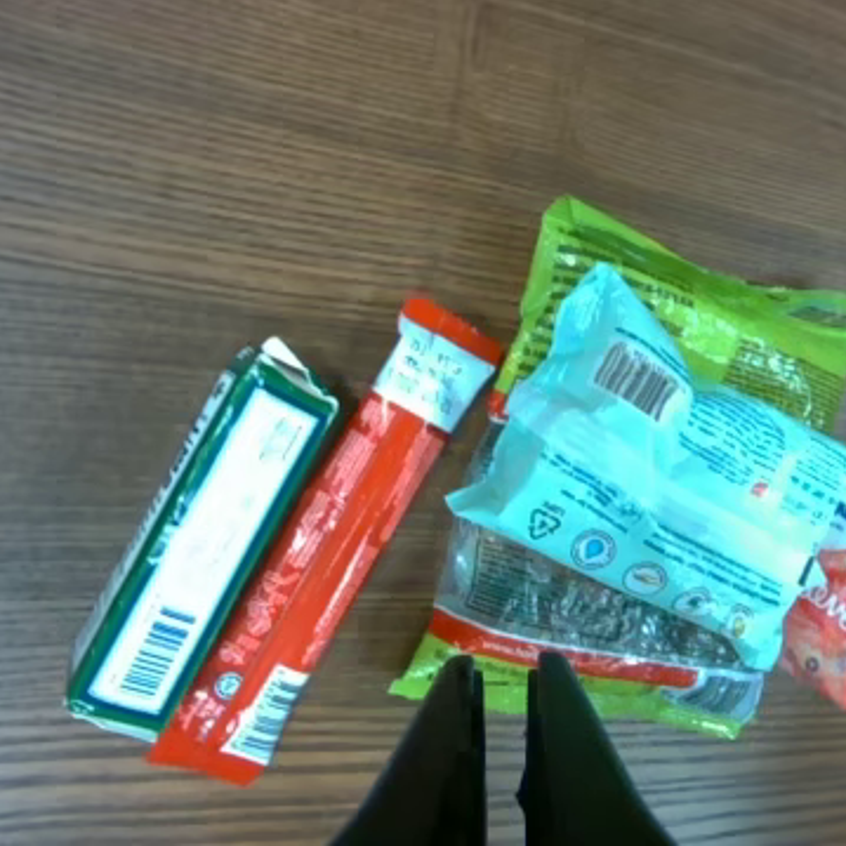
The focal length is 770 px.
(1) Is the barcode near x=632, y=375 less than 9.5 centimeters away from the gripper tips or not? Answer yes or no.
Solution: no
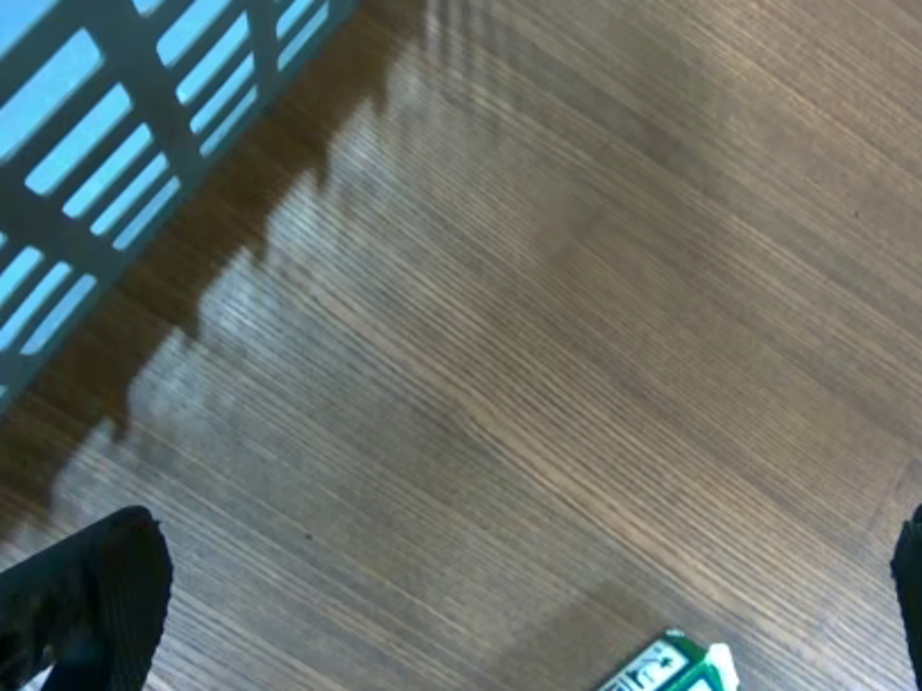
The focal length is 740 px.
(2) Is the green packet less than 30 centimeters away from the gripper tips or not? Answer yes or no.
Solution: yes
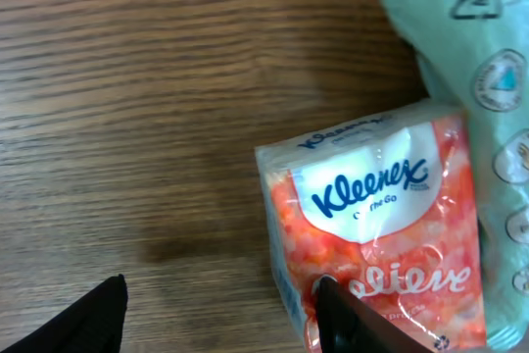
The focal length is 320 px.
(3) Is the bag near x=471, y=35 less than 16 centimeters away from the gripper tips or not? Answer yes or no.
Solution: yes
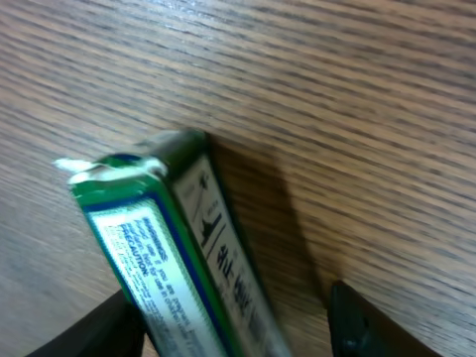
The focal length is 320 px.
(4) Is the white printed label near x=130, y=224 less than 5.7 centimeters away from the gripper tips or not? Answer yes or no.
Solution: yes
